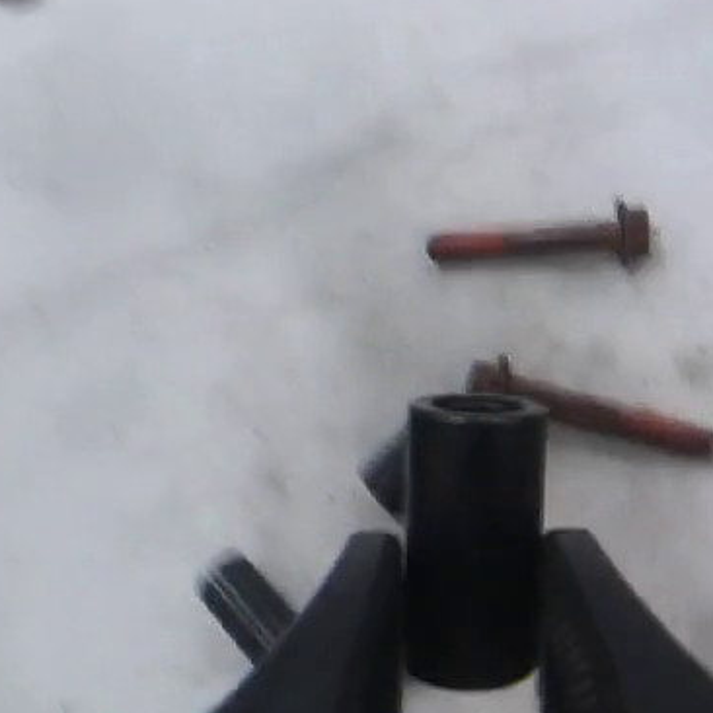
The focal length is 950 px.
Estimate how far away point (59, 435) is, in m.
0.307
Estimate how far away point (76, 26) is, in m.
0.356
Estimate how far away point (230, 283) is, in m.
0.313
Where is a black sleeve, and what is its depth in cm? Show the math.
Position in the image: (478, 536)
Edges: (465, 691), (479, 397)
Apparent span = √((479 - 465)² + (691 - 397)²) = 294 px
Actual span ≈ 3.6 cm
Depth = focal length × actual span / apparent span = 950 × 3.6 / 294 = 11.6 cm
